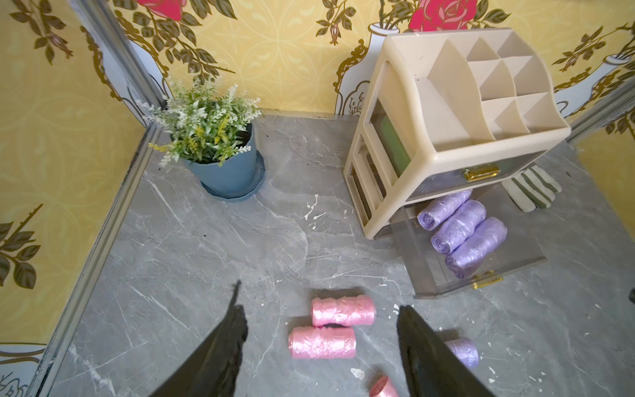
1. Splitting the image down the middle, would the right piece hold less or more of the lilac roll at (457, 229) than the left piece?
more
2. If this image were spun half a turn, would the gripper appear left of the potted plant?
yes
3. Drawing a vertical line through the potted plant, how many of the lilac roll and the potted plant lie strictly to its left in the picture: none or one?
none
4. From the camera's view, which way, left or right, would the gripper need to slide to meet the gold handle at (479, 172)?
right
